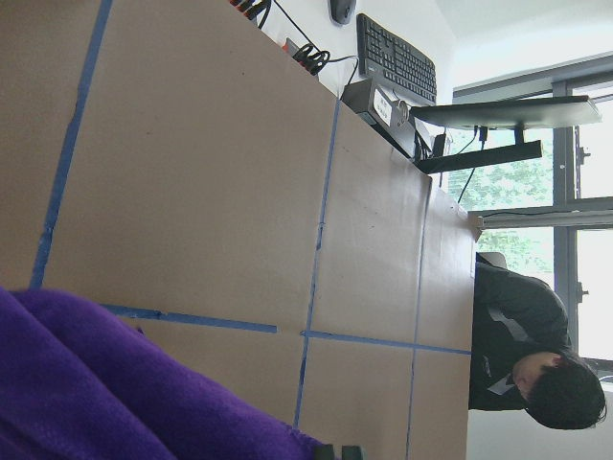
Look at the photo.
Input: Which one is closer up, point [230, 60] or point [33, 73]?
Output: point [33, 73]
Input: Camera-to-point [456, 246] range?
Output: about 1232 millimeters
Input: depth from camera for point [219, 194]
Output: about 548 millimeters
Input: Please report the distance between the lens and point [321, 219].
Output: about 720 millimeters
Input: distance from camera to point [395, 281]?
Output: about 927 millimeters
